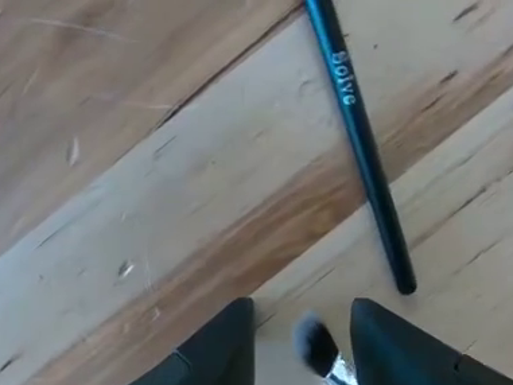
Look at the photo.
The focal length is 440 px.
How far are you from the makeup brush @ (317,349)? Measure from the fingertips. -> 8 mm
